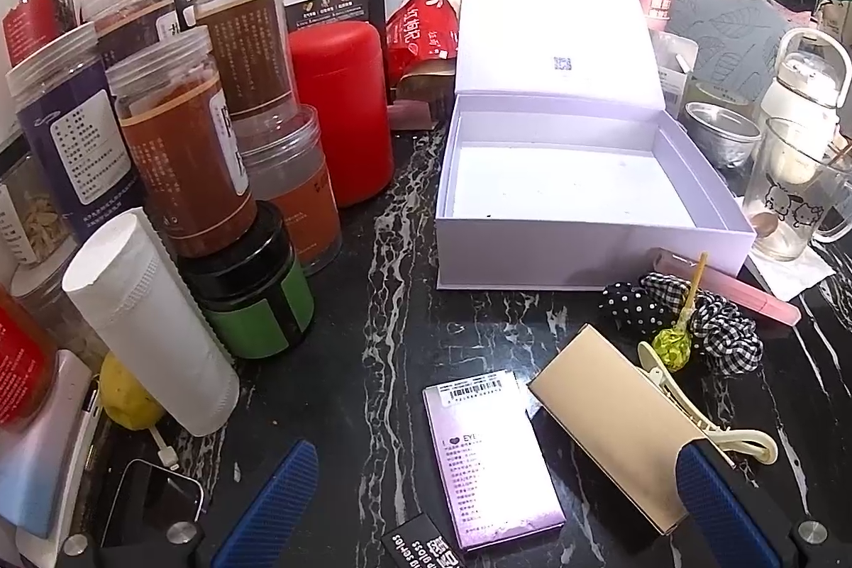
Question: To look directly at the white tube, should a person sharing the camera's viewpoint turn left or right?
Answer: Left.

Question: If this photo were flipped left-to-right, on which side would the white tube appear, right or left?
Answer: Right.

